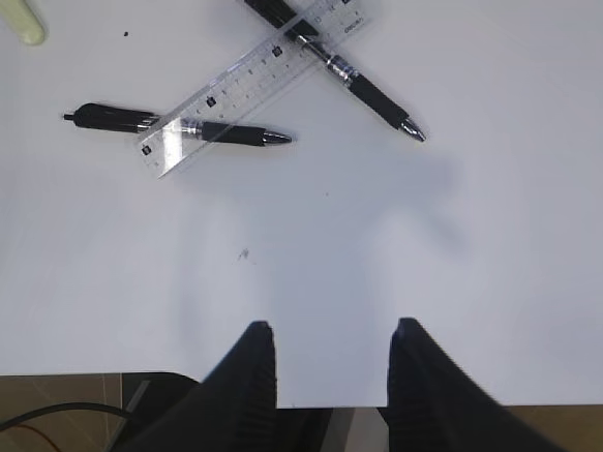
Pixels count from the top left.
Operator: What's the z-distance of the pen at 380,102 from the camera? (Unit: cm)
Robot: About 29.4 centimeters.
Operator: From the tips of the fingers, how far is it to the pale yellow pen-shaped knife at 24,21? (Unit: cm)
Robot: About 32.6 centimeters.
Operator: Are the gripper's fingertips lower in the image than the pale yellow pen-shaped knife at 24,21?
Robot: Yes.
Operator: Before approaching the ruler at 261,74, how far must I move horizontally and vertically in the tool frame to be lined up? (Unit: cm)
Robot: Left by 3.6 centimeters / up by 3.1 centimeters.
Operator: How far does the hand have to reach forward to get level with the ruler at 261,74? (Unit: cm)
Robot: About 21.5 centimeters.
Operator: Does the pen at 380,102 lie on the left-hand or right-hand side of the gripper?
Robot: Right.
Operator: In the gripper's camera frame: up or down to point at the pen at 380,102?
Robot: Up.
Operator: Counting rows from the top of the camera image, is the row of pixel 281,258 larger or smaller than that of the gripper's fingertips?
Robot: Smaller.
